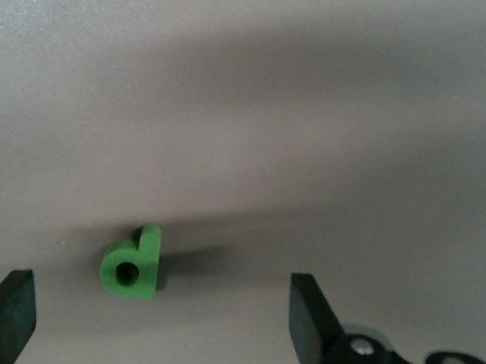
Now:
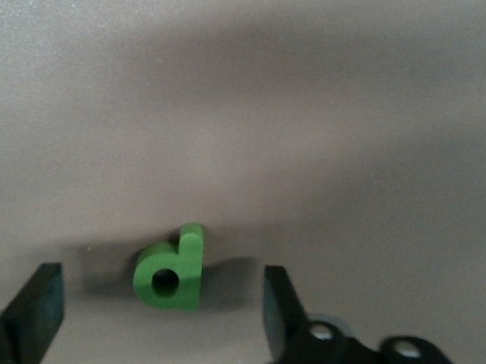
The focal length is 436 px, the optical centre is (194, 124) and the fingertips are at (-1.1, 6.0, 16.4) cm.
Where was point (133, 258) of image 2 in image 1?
[103, 249]
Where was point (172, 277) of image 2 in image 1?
[133, 269]
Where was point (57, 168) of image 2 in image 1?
[40, 171]
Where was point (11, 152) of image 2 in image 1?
[0, 157]
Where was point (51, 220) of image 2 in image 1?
[33, 214]
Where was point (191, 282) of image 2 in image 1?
[149, 274]
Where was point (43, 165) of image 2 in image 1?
[27, 168]
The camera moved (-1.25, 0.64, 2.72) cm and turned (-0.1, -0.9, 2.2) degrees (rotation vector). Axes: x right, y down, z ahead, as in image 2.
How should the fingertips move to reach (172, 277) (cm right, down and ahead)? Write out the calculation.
In image 1: (133, 269)
Lens distortion: small
With the camera's turn undone = (133, 269) rotated by (0.1, 0.9, -2.2) degrees = (146, 270)
Parallax in x = 146 − 172 = -26 px
Pixels from centre = 146 − 194 = -48 px
Depth = (focal length × move right − pixels from centre × move ahead) / parallax = (436 × (-1.25) − (-48) × 2.72) / (-26) = (-545 − (-130.56)) / (-26) = -414.44 / (-26) = 15.9 cm
Right of the camera = (x − centre x) × depth / focal length = (172 − 194) × 15.9 / 436 = -0.8 cm
Down from the camera = (y − centre y) × depth / focal length = (277 − 124) × 15.9 / 436 = 5.6 cm
Offset = (right, down, depth) − fingertips = (-0.8, 5.6, 15.9) − (-1.1, 6.0, 16.4) = (0.3, -0.4, -0.5) cm
Would closing now pinch that exact spot? yes
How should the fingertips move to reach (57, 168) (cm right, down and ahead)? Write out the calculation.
In image 1: (40, 171)
Lens distortion: small
With the camera's turn undone = (40, 171) rotated by (0.1, 0.9, -2.2) degrees = (50, 176)
Parallax in y = 176 − 168 = 8 px, too small to triangulate
Depth ≈ 15.7 cm
Right of the camera = (x − centre x) × depth / focal length = (57 − 194) × 15.7 / 436 = -4.9 cm
Down from the camera = (y − centre y) × depth / focal length = (168 − 124) × 15.7 / 436 = 1.6 cm
Offset = (right, down, depth) − fingertips = (-4.9, 1.6, 15.7) − (-1.1, 6.0, 16.4) = (-3.8, -4.4, -0.7) cm
Would closing now pinch that exact spot? no
